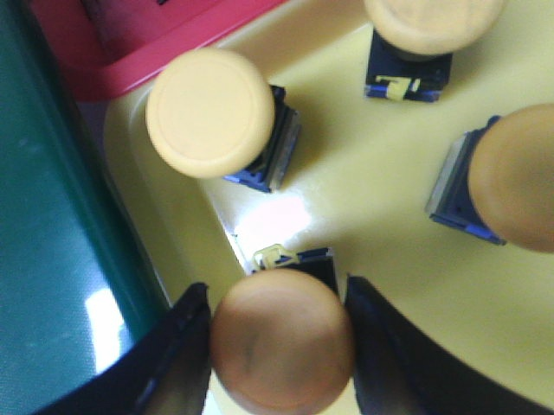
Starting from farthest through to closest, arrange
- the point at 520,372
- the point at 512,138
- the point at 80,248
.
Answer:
the point at 520,372 > the point at 80,248 > the point at 512,138

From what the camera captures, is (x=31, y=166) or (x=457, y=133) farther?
(x=457, y=133)

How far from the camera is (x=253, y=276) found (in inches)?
4.12

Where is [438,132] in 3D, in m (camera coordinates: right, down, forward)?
(0.071, -0.028, 0.185)

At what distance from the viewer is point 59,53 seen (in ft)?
0.56

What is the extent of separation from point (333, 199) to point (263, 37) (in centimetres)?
7.5

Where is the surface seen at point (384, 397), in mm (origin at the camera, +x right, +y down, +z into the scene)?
(21, 38, 81)

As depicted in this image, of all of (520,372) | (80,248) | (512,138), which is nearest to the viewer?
(512,138)

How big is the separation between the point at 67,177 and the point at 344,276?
0.12 meters

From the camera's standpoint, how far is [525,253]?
0.583 ft

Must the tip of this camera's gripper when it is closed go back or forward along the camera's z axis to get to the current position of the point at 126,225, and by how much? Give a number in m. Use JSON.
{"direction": "forward", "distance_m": 0.031}

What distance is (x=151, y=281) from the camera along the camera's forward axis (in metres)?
0.14

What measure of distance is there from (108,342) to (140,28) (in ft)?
0.49

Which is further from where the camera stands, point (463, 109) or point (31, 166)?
point (463, 109)

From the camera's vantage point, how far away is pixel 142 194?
0.17 m

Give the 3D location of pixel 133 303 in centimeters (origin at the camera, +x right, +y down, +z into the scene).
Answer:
(-4.5, 3.4, 13.6)

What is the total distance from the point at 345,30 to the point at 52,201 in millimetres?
138

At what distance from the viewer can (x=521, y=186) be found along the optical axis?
107 millimetres

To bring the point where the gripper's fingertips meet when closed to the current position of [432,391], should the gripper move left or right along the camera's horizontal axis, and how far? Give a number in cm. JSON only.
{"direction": "right", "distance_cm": 2.1}

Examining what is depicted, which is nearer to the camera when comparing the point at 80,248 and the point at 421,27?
the point at 421,27

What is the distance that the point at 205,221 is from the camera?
7.72 inches

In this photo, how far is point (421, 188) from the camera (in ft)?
0.61

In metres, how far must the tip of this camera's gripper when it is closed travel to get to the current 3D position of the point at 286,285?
0.02

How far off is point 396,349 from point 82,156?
118 millimetres

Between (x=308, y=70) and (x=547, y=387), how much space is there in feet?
0.55

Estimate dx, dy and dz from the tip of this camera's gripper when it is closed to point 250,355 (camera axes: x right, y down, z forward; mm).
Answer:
(-8, 4, -20)

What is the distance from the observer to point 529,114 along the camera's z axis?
0.11 metres
